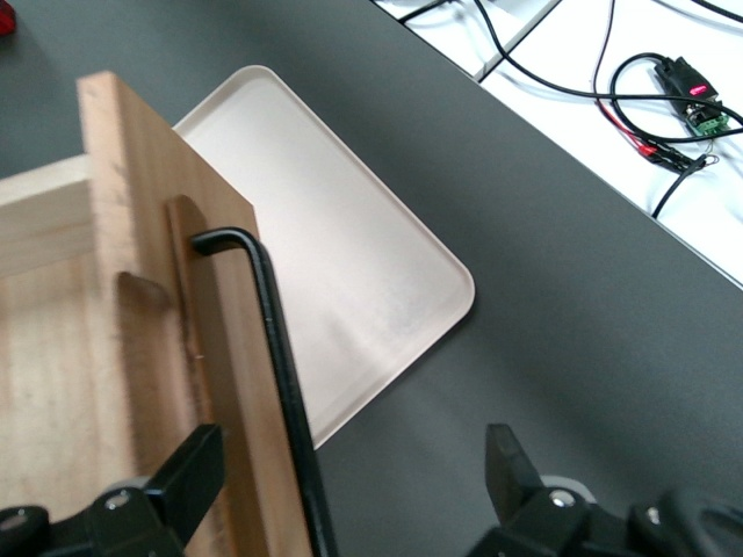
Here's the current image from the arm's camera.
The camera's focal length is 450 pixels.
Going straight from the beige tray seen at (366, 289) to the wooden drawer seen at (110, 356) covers 0.318 meters.
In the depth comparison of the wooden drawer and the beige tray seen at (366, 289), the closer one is the wooden drawer.
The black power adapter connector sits 0.456 meters from the camera.
